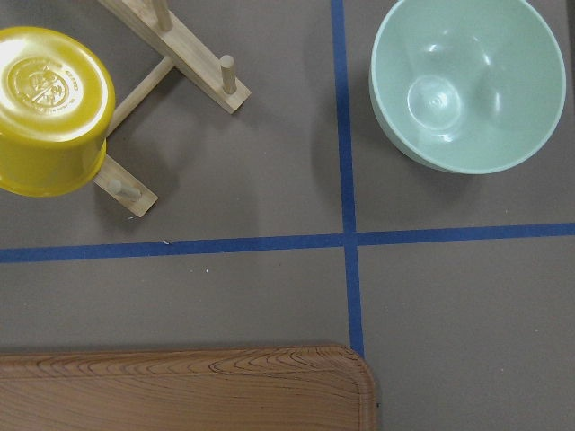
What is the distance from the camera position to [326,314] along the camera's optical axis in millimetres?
312

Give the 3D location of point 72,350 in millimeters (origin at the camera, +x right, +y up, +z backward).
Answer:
(-152, -94, -293)

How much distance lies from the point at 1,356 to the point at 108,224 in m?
0.11

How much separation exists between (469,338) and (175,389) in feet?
0.72

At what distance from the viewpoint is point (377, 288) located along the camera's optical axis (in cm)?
31.7

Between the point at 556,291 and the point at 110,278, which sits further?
the point at 556,291

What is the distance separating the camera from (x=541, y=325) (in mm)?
325

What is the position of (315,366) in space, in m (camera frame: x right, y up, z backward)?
(0.020, -0.106, -0.294)

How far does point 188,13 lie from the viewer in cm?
31.8

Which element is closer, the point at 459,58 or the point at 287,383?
the point at 287,383

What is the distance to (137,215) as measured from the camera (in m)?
0.29

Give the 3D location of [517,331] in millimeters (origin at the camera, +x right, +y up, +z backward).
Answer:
(179, -89, -323)

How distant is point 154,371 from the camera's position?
284 mm

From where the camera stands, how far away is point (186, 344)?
301 mm

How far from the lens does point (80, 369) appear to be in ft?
0.92

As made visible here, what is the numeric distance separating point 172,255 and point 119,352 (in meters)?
0.07

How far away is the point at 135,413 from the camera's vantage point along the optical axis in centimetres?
28.0

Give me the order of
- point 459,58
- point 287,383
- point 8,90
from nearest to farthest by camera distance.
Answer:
1. point 8,90
2. point 287,383
3. point 459,58

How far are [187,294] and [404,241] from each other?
16.8 centimetres

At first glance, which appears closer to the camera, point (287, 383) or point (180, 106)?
point (287, 383)

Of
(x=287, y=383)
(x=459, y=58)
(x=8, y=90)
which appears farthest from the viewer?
(x=459, y=58)

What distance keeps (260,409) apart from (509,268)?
0.22 m

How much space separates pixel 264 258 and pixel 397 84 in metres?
0.16
